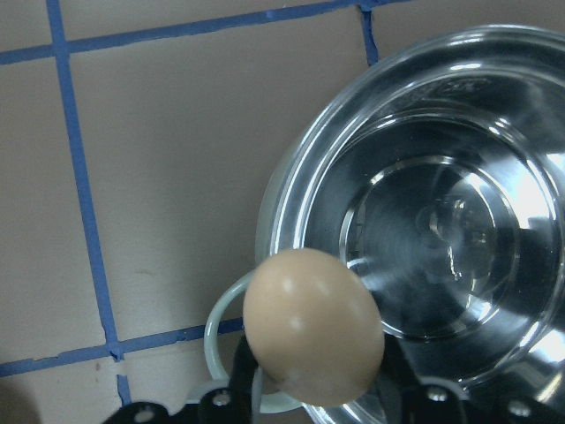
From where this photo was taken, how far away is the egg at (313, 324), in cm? 13.3cm.
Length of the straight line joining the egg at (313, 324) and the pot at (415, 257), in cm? 18.8cm.
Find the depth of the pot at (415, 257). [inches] 11.8in.
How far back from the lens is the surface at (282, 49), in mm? 330mm.
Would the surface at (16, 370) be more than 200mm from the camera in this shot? Yes.
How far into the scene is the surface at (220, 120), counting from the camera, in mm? 328mm.
